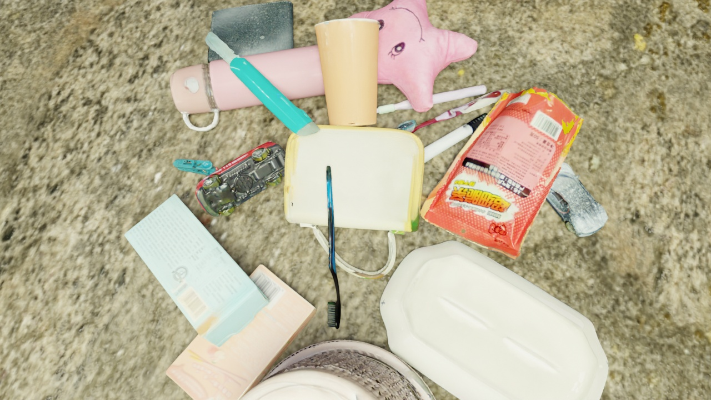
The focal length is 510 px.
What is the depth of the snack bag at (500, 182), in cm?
62.8
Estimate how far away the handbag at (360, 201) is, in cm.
62.0
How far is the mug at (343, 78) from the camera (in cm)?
62.6
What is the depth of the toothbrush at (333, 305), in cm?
58.9
